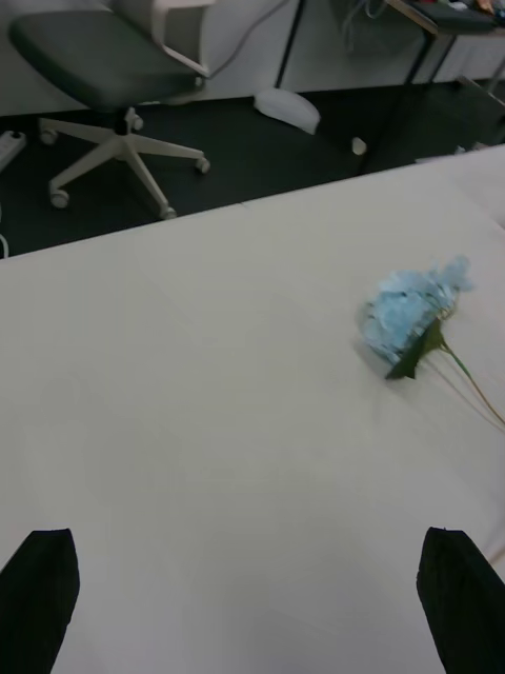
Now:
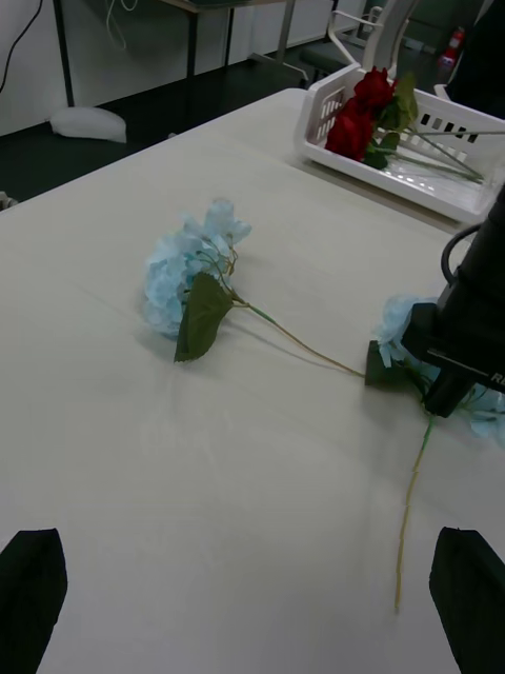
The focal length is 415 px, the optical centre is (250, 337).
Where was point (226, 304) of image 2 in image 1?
[435, 345]
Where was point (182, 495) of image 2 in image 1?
[370, 485]
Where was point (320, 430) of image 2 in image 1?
[485, 481]
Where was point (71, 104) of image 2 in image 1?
[276, 86]
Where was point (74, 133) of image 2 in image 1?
[271, 113]
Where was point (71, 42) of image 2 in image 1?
[300, 31]
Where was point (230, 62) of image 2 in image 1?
[436, 80]
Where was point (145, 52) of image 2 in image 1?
[361, 53]
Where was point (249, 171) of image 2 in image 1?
[464, 222]
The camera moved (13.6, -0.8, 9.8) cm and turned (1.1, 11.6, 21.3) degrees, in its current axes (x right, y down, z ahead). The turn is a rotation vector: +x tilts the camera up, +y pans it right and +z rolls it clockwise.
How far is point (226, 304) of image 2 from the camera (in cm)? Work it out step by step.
In image 1: (435, 345)
Lens distortion: small
With the camera's turn undone = (435, 345) rotated by (-1.1, -11.6, -21.3) degrees = (336, 304)
Disparity in x = 336 - 226 = 110 px
Pixels from centre = 336 - 250 = 86 px
Depth = (focal length * move right - pixels from centre * move ahead) / disparity = (415 * 13.6 - 86 * 9.8) / 110 = (5644 - 842.8) / 110 = 4801.2 / 110 = 43.6 cm
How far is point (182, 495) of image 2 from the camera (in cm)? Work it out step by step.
In image 1: (370, 485)
Lens distortion: small
With the camera's turn undone = (370, 485) rotated by (-1.1, -11.6, -21.3) degrees = (330, 450)
Disparity in x = 330 - 182 = 148 px
Pixels from centre = 330 - 250 = 80 px
Depth = (focal length * move right - pixels from centre * move ahead) / disparity = (415 * 13.6 - 80 * 9.8) / 148 = (5644 - 784) / 148 = 4860 / 148 = 32.8 cm
